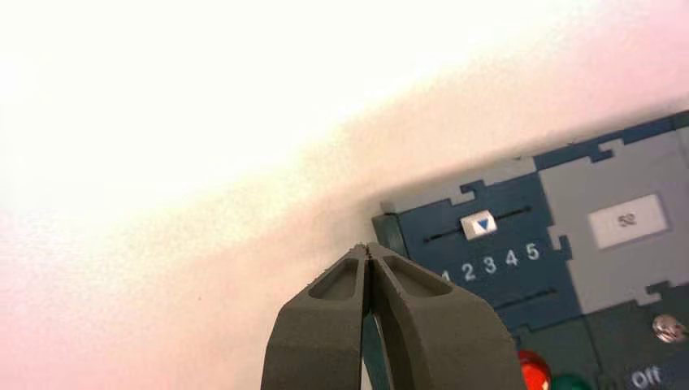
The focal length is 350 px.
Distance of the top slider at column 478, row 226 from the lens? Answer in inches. 8.8 inches
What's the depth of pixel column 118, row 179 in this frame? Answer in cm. 31.5 centimetres
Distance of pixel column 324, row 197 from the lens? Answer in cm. 31.6 centimetres
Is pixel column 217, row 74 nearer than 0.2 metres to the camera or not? Nope
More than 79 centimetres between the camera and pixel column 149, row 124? Nope
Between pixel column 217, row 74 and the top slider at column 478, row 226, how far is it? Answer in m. 0.259 metres
